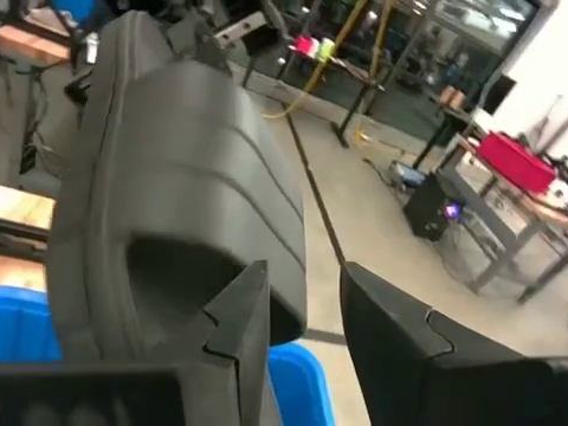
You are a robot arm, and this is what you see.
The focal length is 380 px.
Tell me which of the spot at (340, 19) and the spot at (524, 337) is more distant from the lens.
the spot at (340, 19)
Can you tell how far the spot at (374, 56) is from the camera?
4.88 m
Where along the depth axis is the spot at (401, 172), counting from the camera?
4.70 m
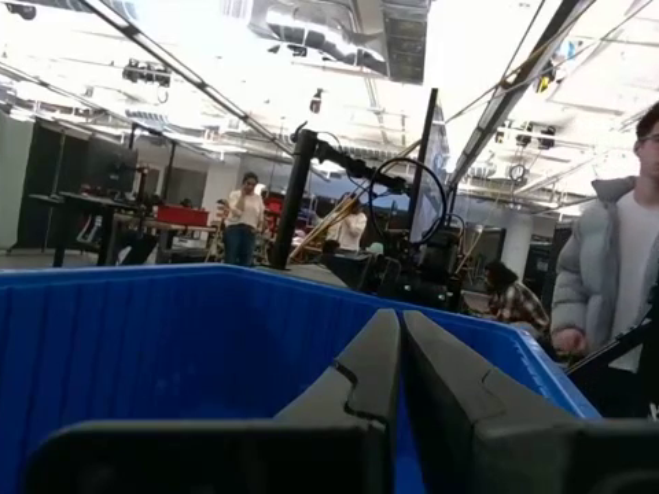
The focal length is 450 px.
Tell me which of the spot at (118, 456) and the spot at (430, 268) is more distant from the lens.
the spot at (430, 268)
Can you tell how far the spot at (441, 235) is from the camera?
0.72 m
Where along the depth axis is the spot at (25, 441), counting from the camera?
0.36 m
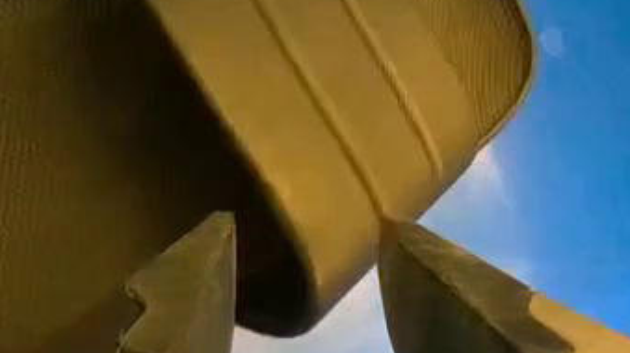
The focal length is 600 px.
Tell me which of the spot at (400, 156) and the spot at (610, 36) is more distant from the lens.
the spot at (610, 36)
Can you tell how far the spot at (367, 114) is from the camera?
0.14 m
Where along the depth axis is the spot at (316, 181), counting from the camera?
0.13 m
